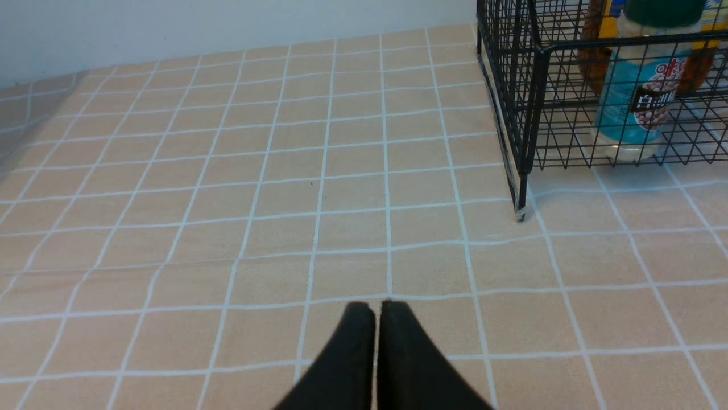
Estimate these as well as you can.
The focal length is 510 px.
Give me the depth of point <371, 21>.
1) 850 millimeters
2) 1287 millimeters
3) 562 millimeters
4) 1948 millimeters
3
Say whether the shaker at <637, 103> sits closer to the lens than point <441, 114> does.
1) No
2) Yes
2
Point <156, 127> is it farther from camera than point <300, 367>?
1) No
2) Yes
2
